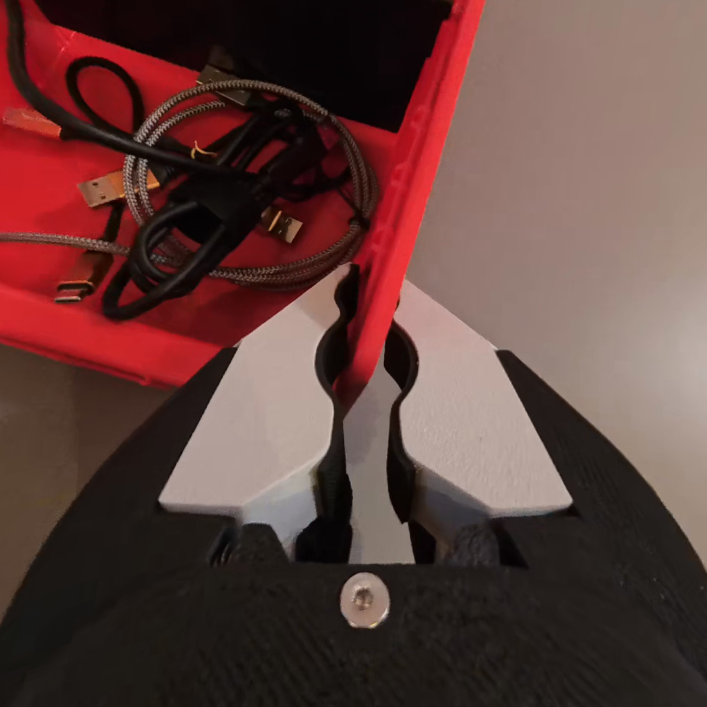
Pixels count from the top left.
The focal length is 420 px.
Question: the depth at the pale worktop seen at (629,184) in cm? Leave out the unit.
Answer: 21.8

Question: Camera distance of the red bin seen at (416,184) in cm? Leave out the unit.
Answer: 10.4

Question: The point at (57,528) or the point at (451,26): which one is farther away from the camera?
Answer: point at (451,26)

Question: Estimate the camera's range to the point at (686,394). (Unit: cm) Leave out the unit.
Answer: 20.0

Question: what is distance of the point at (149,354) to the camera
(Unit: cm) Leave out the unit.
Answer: 14.0

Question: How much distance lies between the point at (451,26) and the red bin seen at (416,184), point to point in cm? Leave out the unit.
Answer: 7.2

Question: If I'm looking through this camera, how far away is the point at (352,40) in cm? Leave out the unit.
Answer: 15.5

